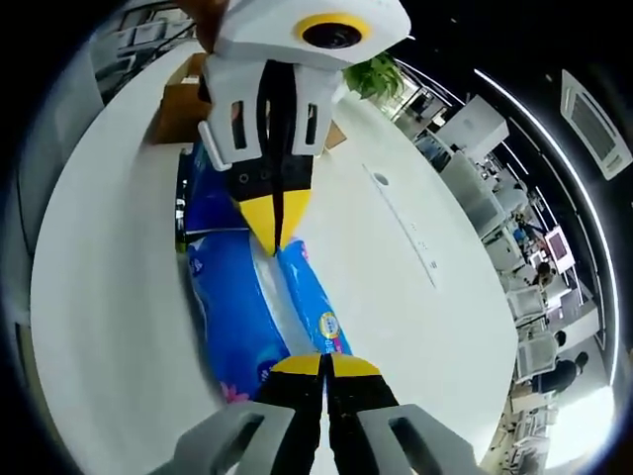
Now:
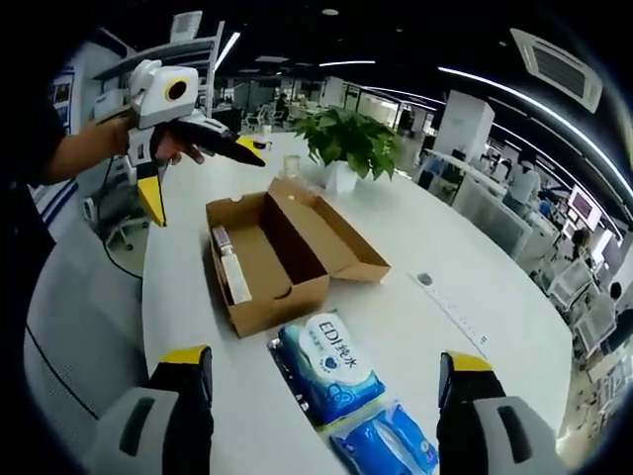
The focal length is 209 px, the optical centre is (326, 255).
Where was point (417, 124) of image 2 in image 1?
[429, 111]
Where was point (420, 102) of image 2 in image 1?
[441, 93]
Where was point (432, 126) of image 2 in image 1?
[442, 116]
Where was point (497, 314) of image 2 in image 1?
[451, 257]
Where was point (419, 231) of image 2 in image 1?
[389, 154]
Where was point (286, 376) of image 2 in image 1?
[180, 179]
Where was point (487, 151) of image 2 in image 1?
[484, 163]
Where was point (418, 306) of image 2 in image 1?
[365, 191]
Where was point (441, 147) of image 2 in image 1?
[443, 136]
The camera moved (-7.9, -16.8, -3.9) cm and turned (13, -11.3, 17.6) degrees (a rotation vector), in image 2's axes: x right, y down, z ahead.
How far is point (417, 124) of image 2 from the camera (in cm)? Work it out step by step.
Match in image 1: (429, 111)
Lens distortion: too large to triangulate
Depth by eye: about 480.8 cm
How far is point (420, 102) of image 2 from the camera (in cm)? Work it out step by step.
Match in image 1: (441, 93)
Lens distortion: too large to triangulate
Depth by eye: about 437.1 cm
